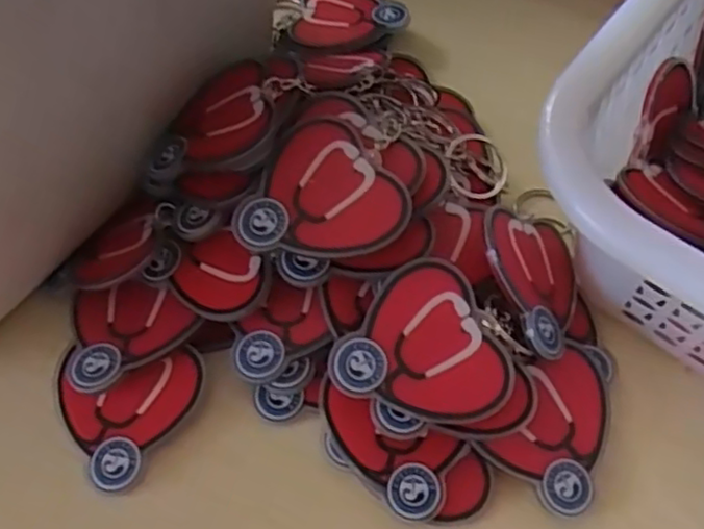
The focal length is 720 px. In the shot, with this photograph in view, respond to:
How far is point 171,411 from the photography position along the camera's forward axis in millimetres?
243

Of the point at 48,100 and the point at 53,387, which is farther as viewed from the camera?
the point at 53,387

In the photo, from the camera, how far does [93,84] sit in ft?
0.690

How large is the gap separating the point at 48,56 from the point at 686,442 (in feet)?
0.761

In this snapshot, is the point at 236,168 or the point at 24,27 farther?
the point at 236,168

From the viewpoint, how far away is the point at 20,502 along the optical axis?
233 millimetres

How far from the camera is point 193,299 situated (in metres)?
0.247

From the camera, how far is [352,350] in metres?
0.226

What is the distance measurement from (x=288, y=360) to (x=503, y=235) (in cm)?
8.3

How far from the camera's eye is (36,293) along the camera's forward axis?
0.258 metres

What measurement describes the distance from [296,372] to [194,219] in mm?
65

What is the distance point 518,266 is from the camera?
9.47 inches

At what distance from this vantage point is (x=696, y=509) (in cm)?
23.3

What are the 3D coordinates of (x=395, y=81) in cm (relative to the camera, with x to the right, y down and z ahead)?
(1.8, -7.8, 30.7)

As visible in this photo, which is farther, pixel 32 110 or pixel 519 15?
pixel 519 15

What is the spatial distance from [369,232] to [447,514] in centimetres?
9.4

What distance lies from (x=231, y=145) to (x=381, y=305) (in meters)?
0.075

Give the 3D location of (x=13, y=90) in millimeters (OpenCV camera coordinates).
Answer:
(-87, -45, 184)

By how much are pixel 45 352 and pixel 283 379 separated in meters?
0.085

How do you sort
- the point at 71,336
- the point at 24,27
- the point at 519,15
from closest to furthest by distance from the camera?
the point at 24,27 < the point at 71,336 < the point at 519,15

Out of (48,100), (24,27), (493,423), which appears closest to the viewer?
(24,27)

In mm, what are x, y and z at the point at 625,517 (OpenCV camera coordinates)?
(88, 82, 232)

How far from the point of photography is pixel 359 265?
24.4 centimetres
